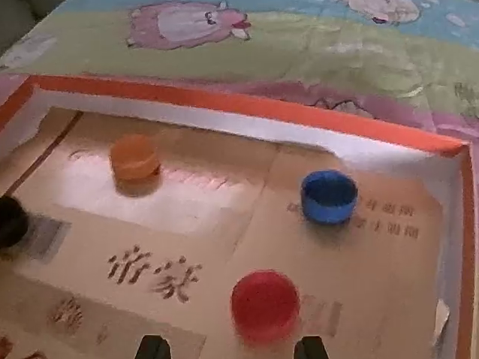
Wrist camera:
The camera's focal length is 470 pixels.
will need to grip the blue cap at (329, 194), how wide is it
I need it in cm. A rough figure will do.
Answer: 3 centimetres
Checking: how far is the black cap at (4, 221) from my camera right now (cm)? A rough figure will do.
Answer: 24 centimetres
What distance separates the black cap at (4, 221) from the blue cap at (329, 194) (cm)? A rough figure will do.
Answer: 18 centimetres
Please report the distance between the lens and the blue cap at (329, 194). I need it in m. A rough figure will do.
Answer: 0.24 metres
